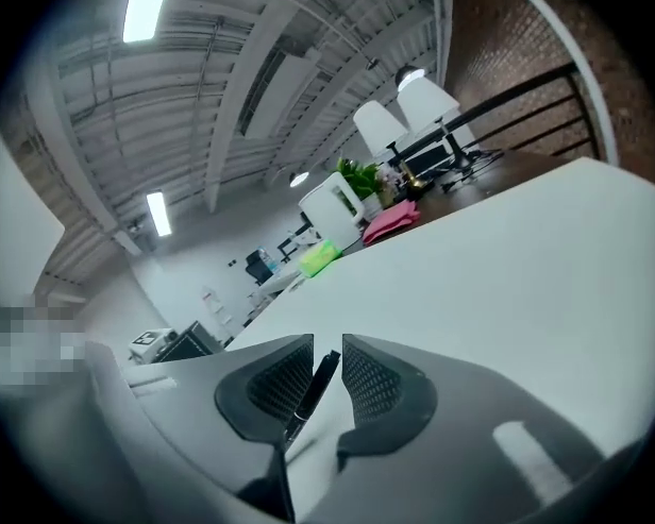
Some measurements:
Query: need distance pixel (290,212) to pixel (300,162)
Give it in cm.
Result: About 155.4 cm
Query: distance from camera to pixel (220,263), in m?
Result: About 3.240 m
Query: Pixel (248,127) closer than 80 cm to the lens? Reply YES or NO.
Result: NO
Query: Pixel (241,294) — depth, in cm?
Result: About 341.9 cm
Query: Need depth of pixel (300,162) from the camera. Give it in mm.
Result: About 4297 mm
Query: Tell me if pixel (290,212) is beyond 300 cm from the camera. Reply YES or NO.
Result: YES
